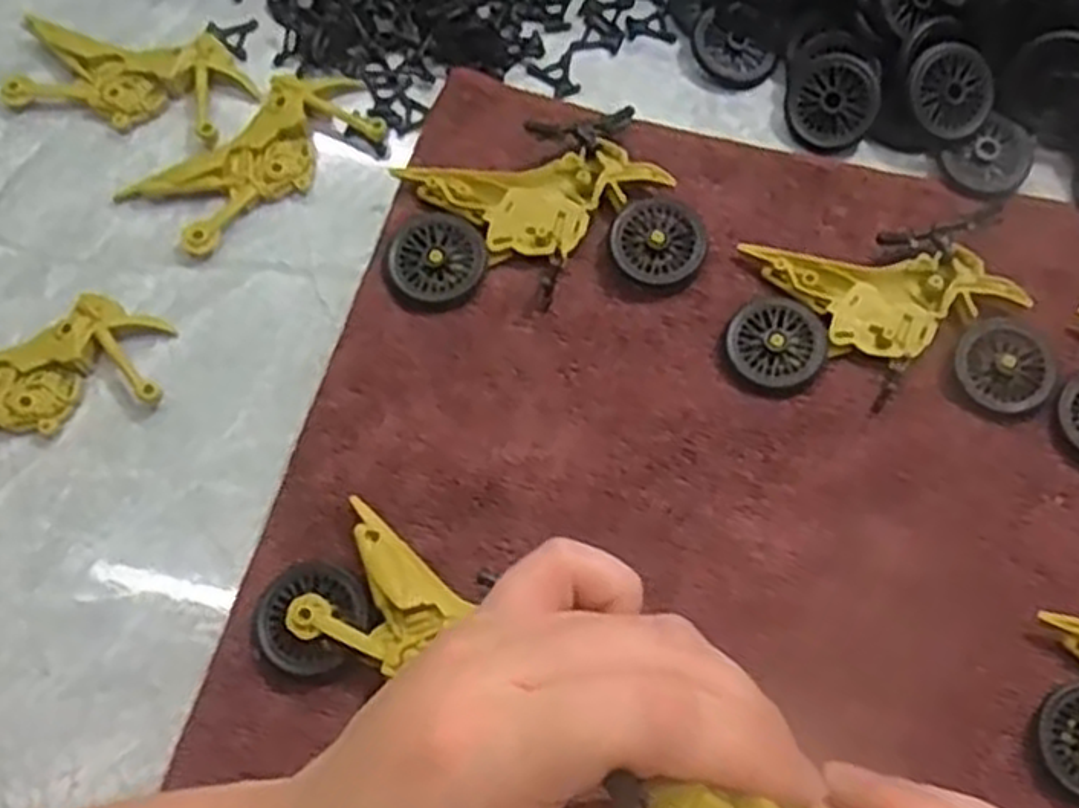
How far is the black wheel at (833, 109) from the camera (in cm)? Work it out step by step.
Opposite edges: (832, 52), (832, 154)
Physical size ≈ 4.2 cm
Size in the image = 154 - 52 = 102 px
Focal length ≈ 1040 px
Depth = focal length × physical size / size in the image = 1040 × 4.2 / 102 = 42.8 cm
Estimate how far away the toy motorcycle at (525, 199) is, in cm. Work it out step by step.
Opposite edges: (384, 272), (701, 220)
Physical size ≈ 12.5 cm
Size in the image = √((701 - 384)² + (272 - 220)²) = 321 px
Depth = focal length × physical size / size in the image = 1040 × 12.5 / 321 = 40.5 cm
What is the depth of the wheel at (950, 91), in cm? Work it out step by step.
Opposite edges: (950, 41), (950, 142)
Physical size ≈ 4.1 cm
Size in the image = 142 - 41 = 101 px
Depth = focal length × physical size / size in the image = 1040 × 4.1 / 101 = 42.2 cm
